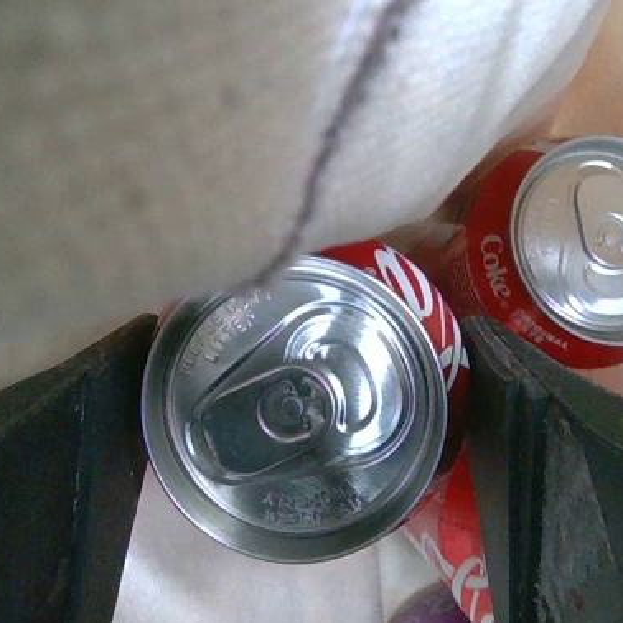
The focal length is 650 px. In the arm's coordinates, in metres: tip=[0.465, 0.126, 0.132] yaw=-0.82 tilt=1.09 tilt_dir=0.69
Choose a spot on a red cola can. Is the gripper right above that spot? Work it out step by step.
Red cola can: pixel (297, 409)
Going straight down, the gripper lands at: (313, 316)
Error right in the picture ~ -0.006 m
Error up in the picture ~ -0.019 m
Picture right, in the arm's axes = (cos(yaw), sin(yaw)) = (cos(-0.82), sin(-0.82)) = (0.682, -0.731)
Picture up, in the arm's axes = (-sin(yaw), cos(yaw)) = (0.731, 0.682)
Move = error right * picture right + error up * picture up = -0.006 * (0.682, -0.731) + (-0.019) * (0.731, 0.682) = (-0.018, -0.009) m
Target = tip + move = (0.465, 0.126) + (-0.018, -0.009) = (0.447, 0.117) m
Distance to move = sqrt((-0.018)**2 + (-0.009)**2) = 0.02012 m
Lined up (within 0.02 m)? 0.02012 >= 0.02, so no
